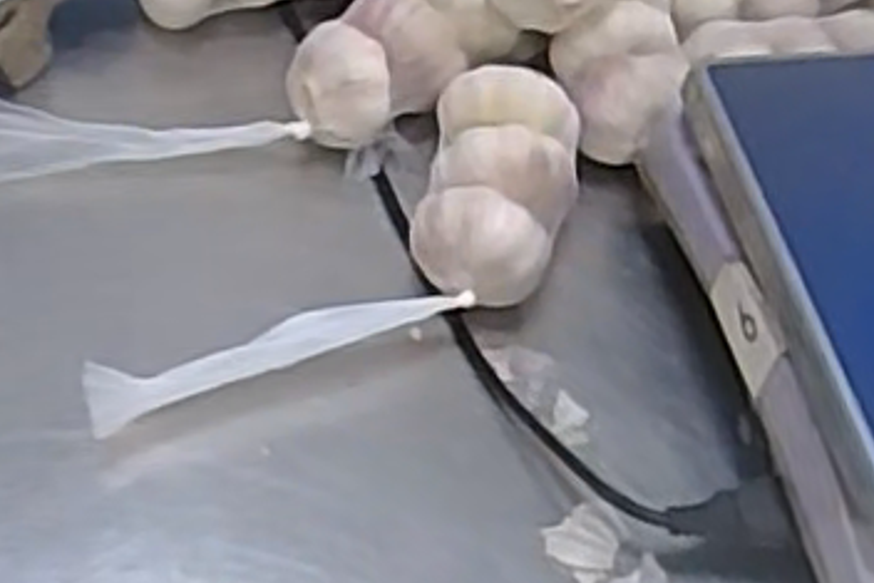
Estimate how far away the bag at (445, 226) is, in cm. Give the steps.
Edge pixels: (97, 438), (552, 83)
True size ≈ 24.0 cm
Size in pixels = √((552 - 97)² + (438 - 83)²) = 577 px
Focal length ≈ 1460 px
Depth = focal length × true size / size in pixels = 1460 × 24.0 / 577 = 60.7 cm
